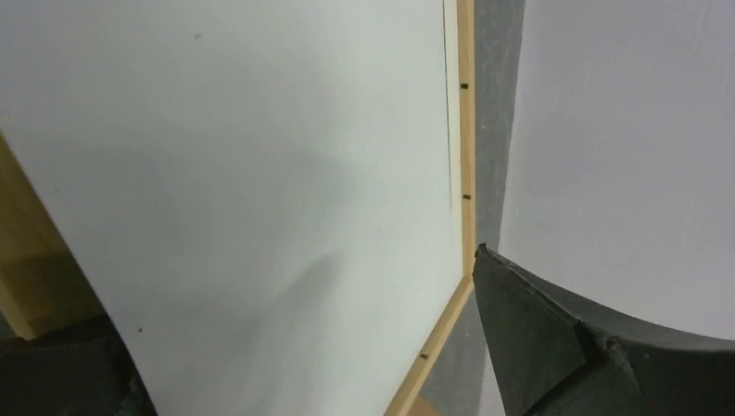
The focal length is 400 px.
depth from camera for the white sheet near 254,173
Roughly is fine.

About 6 in from the camera.

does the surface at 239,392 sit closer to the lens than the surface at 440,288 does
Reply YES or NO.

YES.

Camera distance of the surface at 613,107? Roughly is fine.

21 in or so.

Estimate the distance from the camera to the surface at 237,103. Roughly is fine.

6 in, roughly.

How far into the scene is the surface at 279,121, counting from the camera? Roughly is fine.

Depth: 7 in.

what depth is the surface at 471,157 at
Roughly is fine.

Estimated at 15 in.

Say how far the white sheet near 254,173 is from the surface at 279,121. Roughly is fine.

1 in

